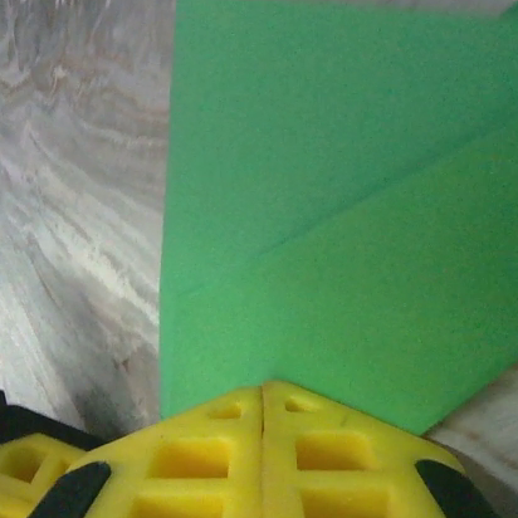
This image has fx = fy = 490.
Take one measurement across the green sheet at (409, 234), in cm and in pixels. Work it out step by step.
Real span ~ 5.8 cm
Endpoints: (409, 13), (409, 429)
Span in pixels = 429 - 13 = 416 px
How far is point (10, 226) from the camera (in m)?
0.216
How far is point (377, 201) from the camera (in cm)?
6.9
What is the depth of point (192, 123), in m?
0.101
